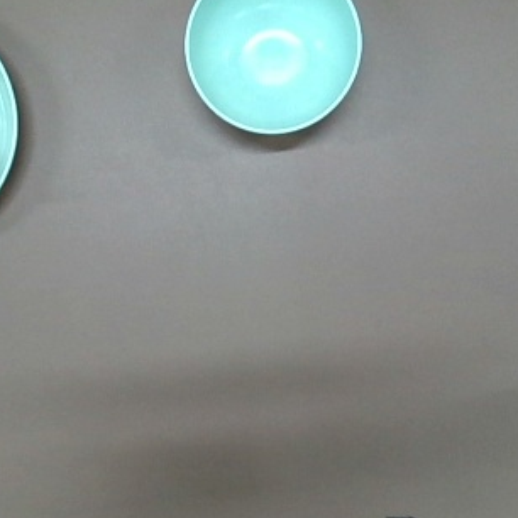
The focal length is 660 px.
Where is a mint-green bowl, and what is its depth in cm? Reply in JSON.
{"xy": [271, 41], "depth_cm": 53.6}
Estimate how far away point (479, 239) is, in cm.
55.6
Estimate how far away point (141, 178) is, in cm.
55.8
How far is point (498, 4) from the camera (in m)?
0.540
